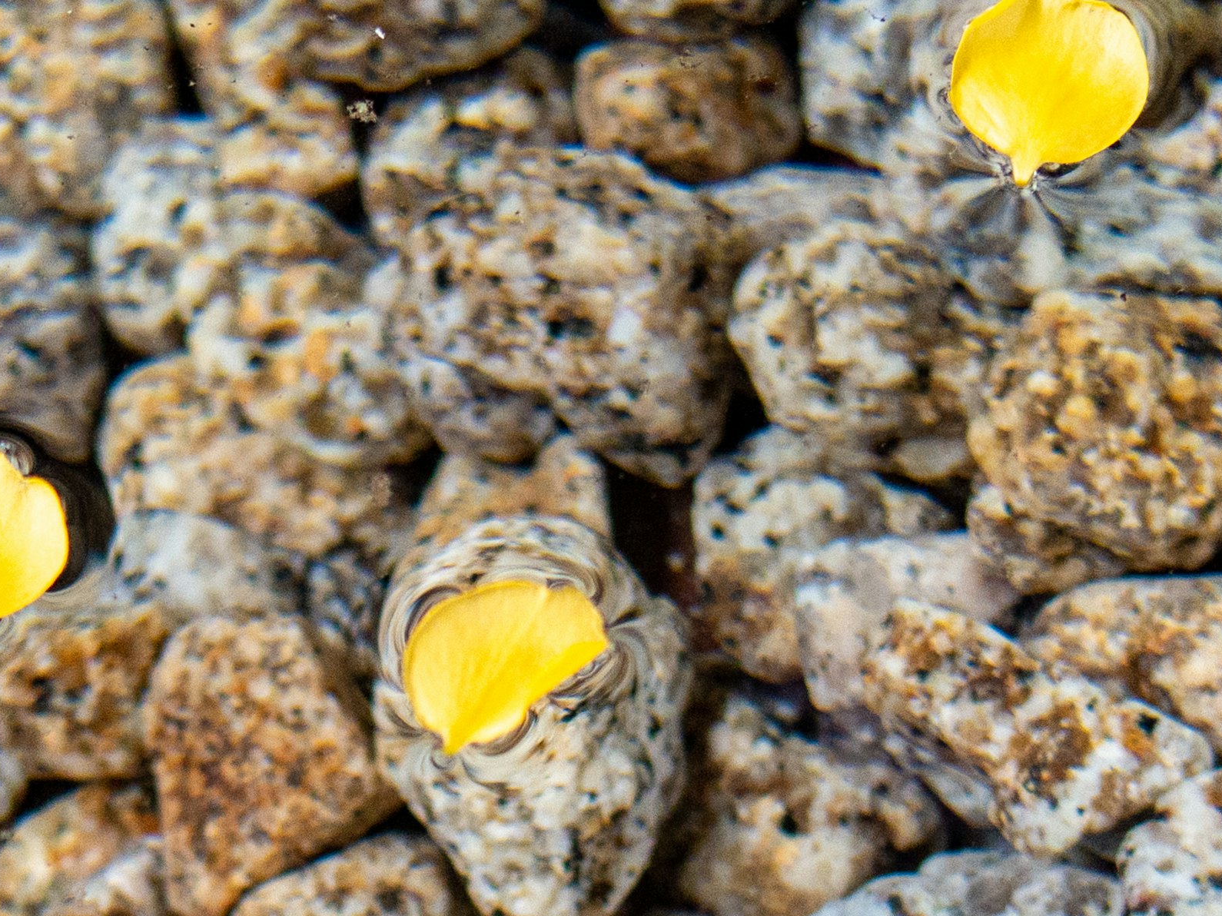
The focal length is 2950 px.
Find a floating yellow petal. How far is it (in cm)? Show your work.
Location: (495, 655)
Opposite edges: (410, 706), (592, 602)
Apparent size = √((592 - 410)² + (706 - 602)²) = 210 px
Physical size ≈ 2.4 cm
Distance = focal length · physical size / apparent size = 2950 · 2.4 / 210 = 33.7 cm
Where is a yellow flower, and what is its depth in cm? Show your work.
Location: (1050, 77)
Opposite edges: (955, 113), (1144, 42)
Apparent size = √((1144 - 955)² + (113 - 42)²) = 202 px
Physical size ≈ 2.4 cm
Distance = focal length · physical size / apparent size = 2950 · 2.4 / 202 = 35.0 cm
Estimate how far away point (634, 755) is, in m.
0.333
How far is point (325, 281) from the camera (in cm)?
38.1
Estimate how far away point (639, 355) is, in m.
0.353
